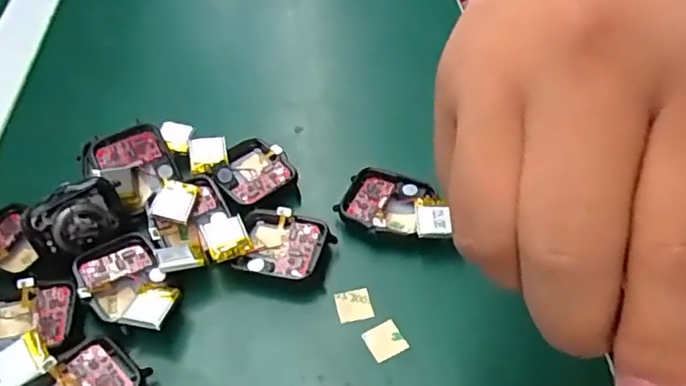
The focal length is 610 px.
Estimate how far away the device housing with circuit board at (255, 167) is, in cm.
32.1
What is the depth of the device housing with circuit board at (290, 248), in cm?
28.8
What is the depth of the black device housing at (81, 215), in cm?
28.5
